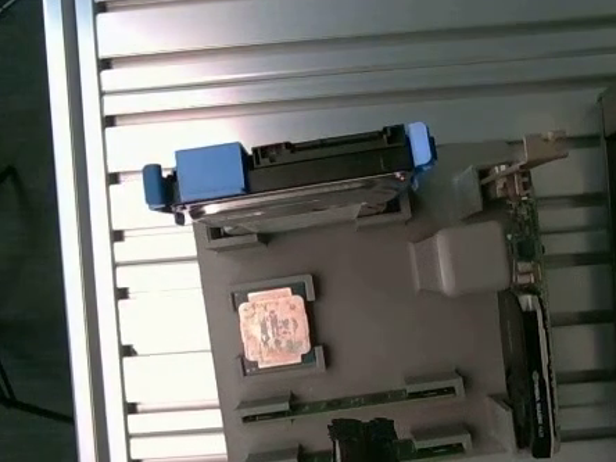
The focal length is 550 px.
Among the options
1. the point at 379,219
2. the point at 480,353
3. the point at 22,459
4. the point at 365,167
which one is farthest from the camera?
the point at 22,459

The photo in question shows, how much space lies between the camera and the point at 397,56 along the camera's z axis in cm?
37.9

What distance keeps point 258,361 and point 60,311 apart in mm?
999

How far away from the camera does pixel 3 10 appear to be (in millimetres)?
1255

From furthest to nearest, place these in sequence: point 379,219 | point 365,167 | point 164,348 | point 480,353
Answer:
1. point 164,348
2. point 480,353
3. point 379,219
4. point 365,167

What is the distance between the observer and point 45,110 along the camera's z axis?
1.236 metres

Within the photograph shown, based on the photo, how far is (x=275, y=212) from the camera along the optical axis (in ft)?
0.826

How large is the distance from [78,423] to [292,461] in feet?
0.507

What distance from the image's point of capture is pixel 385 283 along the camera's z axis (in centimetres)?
35.9

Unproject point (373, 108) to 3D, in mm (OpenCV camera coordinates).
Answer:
(45, -83, 377)

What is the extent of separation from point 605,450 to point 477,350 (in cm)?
11.3

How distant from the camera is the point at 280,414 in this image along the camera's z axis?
0.338m

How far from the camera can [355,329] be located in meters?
0.358

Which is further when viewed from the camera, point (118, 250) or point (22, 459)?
point (22, 459)

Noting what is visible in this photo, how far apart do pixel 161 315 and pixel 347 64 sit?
21.4cm

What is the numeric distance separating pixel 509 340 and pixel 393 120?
16.5 centimetres

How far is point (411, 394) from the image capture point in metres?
0.338

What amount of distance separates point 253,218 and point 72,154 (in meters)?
0.195

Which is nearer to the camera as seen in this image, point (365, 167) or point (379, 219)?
point (365, 167)

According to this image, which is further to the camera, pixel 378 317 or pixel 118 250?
pixel 118 250

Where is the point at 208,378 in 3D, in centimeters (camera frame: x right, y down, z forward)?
(-6.8, 10.1, 37.1)

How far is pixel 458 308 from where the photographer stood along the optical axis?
1.166ft

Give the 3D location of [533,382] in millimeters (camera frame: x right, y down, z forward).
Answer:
(120, 80, 281)
